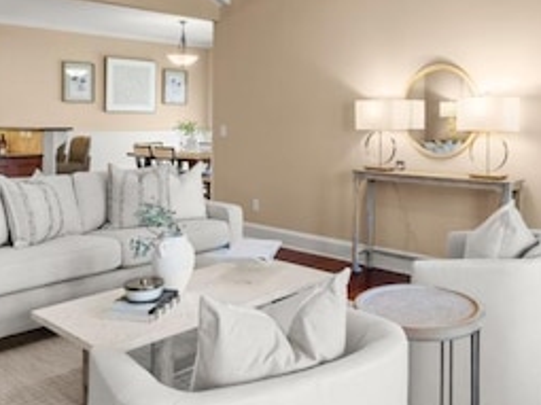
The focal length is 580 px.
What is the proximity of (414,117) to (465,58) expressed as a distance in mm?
607

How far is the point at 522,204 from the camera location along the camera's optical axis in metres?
4.07

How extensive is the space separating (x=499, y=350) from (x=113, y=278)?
2.36 m

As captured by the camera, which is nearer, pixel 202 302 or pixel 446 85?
pixel 202 302

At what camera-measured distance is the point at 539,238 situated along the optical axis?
8.75ft

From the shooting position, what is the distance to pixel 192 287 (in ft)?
9.68

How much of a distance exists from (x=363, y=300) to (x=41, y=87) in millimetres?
7159

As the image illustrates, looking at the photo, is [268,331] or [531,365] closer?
[268,331]

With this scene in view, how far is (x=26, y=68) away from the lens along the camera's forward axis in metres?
8.04

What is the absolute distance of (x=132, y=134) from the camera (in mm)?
9312

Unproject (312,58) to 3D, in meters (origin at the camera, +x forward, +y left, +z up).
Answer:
(5.38, -0.42, 1.38)

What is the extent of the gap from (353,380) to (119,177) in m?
3.23

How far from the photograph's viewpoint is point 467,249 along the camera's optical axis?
8.87 ft

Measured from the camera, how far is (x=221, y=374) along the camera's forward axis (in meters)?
1.41

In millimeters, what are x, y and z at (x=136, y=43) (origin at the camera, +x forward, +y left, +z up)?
(9154, 2014, 2508)

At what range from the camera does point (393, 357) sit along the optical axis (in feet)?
4.96

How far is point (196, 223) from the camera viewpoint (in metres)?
4.38

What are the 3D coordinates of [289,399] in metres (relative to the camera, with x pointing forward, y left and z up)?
(1.35, -0.05, -0.42)

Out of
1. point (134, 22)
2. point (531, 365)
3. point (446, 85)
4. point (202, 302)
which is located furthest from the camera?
point (134, 22)

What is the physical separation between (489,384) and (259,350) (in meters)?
1.41

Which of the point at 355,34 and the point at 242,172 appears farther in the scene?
the point at 242,172

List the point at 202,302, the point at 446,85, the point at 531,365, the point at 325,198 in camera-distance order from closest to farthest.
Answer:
the point at 202,302
the point at 531,365
the point at 446,85
the point at 325,198

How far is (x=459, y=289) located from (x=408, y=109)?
2.32 m
